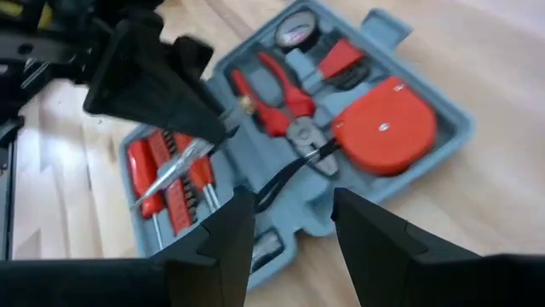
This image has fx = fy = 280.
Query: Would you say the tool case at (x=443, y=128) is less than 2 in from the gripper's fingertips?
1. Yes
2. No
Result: 2. No
